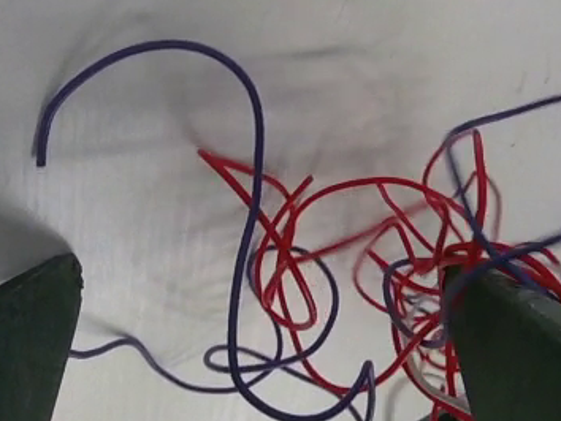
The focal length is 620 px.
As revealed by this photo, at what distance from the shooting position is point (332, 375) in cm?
27.5

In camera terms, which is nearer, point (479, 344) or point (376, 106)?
point (479, 344)

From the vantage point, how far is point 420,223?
24.2cm

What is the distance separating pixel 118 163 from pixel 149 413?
103mm

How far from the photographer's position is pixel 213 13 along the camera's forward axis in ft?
0.43

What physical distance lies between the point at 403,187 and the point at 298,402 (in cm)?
11.0

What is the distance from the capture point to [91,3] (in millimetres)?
114

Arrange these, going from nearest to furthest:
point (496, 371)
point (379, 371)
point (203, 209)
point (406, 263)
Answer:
1. point (496, 371)
2. point (203, 209)
3. point (406, 263)
4. point (379, 371)

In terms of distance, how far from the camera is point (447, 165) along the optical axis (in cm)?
22.8

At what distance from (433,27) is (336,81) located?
0.118 ft

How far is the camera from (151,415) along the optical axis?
206mm

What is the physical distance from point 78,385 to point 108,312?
0.089ft

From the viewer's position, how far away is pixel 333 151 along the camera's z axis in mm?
183

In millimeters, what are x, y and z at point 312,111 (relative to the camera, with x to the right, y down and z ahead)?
(9, -27, 168)

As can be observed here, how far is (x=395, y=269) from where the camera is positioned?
0.815ft

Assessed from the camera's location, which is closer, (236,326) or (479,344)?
(479,344)

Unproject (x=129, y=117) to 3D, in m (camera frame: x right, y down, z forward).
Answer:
(-0.033, -0.020, 0.134)

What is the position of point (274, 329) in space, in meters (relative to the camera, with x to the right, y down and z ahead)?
(-0.002, 0.042, 0.223)

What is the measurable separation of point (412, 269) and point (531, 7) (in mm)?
108

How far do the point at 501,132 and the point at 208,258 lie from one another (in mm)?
129

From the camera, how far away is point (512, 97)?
229mm

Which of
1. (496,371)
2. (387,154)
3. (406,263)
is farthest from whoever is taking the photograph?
(406,263)

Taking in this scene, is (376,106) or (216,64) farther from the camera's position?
(376,106)
